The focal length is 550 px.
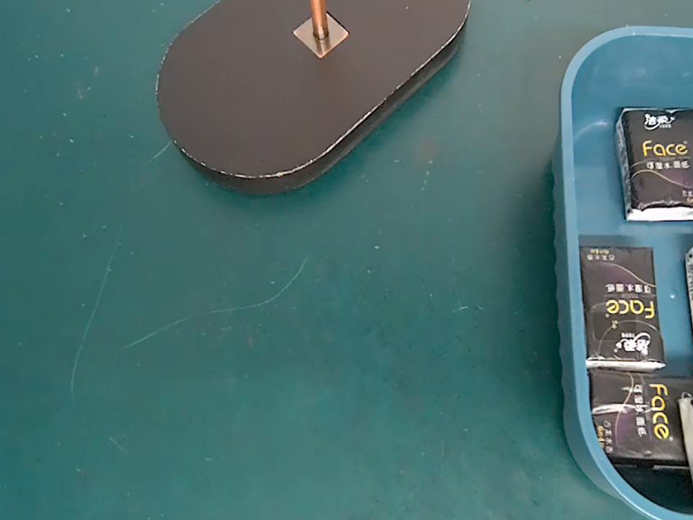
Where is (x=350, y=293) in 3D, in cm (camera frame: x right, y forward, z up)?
(0.5, 31.7, -1.8)

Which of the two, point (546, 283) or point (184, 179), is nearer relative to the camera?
point (546, 283)

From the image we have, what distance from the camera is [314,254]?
12.91 inches

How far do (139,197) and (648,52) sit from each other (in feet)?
0.984

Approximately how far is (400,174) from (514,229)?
2.98 inches

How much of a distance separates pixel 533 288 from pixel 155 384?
0.212 meters

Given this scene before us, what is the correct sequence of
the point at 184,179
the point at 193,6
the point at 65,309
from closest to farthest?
the point at 65,309
the point at 184,179
the point at 193,6

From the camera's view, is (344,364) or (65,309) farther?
(65,309)

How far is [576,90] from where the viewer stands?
30.3 centimetres

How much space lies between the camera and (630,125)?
314 millimetres

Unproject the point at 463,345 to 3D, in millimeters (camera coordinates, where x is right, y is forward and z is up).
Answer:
(67, 300, -45)

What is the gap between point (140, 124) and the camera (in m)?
0.369

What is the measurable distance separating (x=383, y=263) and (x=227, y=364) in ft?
0.327

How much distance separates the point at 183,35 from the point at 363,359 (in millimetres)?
216

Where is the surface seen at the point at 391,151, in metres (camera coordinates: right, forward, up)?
(0.030, 0.348, 0.061)

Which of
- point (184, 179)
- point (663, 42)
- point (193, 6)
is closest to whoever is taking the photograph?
point (663, 42)

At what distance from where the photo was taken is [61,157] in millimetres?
365

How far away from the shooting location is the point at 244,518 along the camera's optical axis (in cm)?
27.8

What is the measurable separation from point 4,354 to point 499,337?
26.4 centimetres

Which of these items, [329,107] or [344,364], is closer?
[344,364]

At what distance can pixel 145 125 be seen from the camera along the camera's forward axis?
36.9cm

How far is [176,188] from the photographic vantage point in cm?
35.1

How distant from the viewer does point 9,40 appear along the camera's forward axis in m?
0.400
